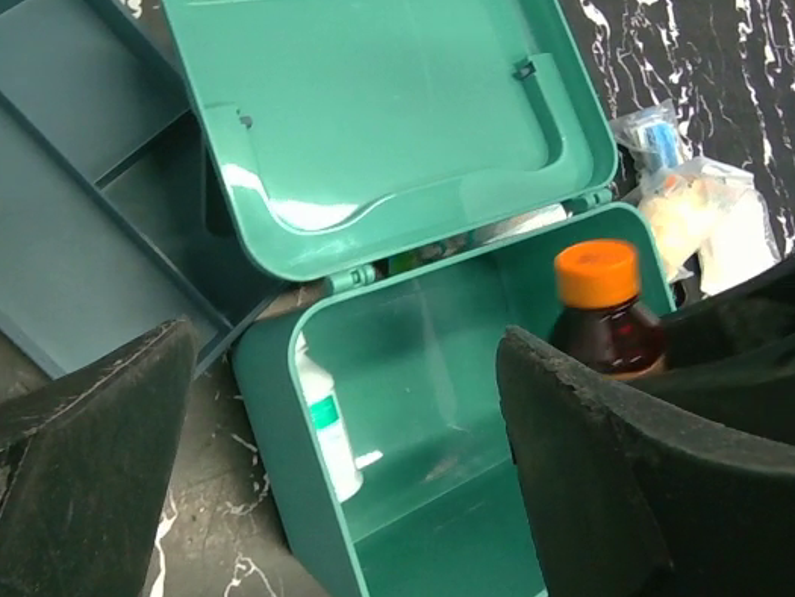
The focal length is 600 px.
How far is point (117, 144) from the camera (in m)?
0.328
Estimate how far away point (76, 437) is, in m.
0.087
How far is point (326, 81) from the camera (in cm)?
28.5
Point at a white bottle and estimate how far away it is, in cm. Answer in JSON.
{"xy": [315, 379], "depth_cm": 31.6}
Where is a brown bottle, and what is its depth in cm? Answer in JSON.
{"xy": [607, 331], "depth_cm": 22.0}
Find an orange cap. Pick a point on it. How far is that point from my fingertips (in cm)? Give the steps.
Where the fingertips would meet: pixel (342, 338), depth: about 14.9 cm
Orange cap: pixel (597, 275), depth: about 21.5 cm
Ahead = object depth - fingertip depth = 21.5 - 14.9 = 6.6 cm
Right of the fingertips: about 9.2 cm
Down from the fingertips: about -1.5 cm
Distance = sqrt(ahead^2 + right^2 + down^2) = sqrt(6.6^2 + 9.2^2 + (-1.5)^2) = 11.4 cm
